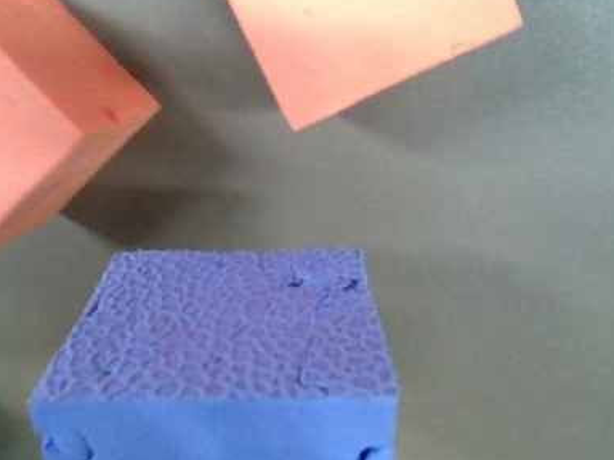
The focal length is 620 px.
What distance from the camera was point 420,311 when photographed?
231 millimetres

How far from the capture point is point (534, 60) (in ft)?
0.656

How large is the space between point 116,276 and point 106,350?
0.104 ft

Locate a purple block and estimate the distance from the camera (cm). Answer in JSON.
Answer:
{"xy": [222, 412], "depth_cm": 9.9}

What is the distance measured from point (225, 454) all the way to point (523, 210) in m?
0.150

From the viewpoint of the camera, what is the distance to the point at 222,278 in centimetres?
13.9

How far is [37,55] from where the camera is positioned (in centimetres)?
17.4

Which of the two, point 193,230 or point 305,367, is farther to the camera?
point 193,230

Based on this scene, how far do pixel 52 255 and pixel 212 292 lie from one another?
0.137 meters

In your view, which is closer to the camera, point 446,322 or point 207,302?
point 207,302

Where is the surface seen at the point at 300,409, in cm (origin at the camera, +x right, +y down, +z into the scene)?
(-0.1, 2.9, 9.9)

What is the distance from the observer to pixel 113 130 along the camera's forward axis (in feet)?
0.619

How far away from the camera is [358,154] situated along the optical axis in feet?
0.709

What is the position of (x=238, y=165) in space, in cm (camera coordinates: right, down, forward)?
(-2.5, -2.3, 22.2)

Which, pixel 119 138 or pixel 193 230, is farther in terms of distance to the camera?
pixel 193 230

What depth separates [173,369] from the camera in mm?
106

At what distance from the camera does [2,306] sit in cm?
25.3

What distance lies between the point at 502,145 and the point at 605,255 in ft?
0.175
